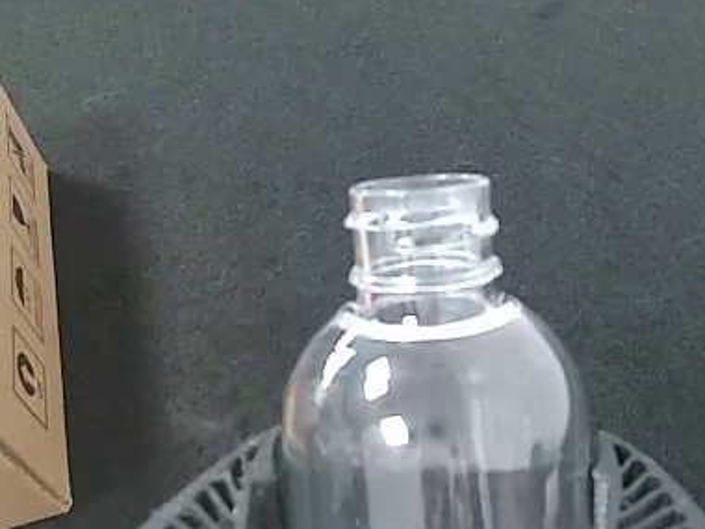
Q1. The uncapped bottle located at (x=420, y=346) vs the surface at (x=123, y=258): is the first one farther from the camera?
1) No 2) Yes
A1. 1

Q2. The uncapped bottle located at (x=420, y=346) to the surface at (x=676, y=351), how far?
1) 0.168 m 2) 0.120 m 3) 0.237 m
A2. 1

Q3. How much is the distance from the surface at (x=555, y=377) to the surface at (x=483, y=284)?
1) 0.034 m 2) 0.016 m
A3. 2

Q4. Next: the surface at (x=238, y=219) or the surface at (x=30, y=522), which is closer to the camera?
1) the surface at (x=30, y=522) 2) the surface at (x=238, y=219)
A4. 1

